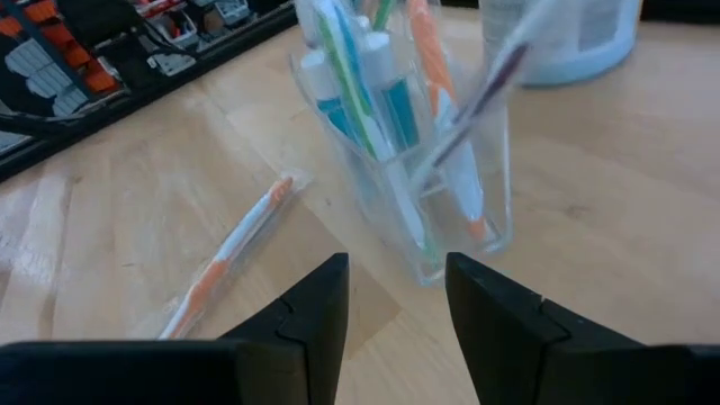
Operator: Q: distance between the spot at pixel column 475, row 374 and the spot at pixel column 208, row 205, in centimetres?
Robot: ~26.2 cm
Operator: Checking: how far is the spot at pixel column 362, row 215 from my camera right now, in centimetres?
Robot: ~23.1 cm
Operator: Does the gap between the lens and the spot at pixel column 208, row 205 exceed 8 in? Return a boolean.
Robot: true
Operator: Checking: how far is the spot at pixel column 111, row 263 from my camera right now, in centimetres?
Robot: ~27.9 cm
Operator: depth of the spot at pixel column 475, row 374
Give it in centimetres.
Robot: ~8.5 cm
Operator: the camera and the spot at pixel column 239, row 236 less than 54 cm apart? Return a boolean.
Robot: true
